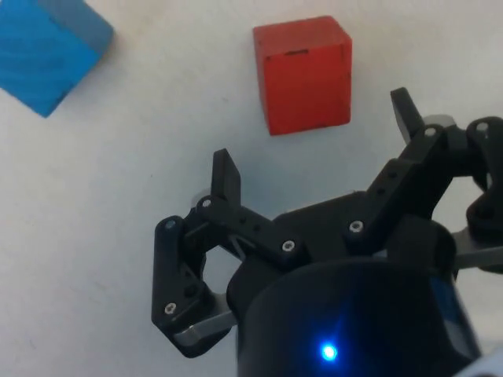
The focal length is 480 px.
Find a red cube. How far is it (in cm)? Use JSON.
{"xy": [304, 56], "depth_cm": 25.0}
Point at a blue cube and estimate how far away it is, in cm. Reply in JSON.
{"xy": [53, 39], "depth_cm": 23.8}
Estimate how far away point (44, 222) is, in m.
0.362
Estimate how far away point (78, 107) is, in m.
0.312
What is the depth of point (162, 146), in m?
0.335
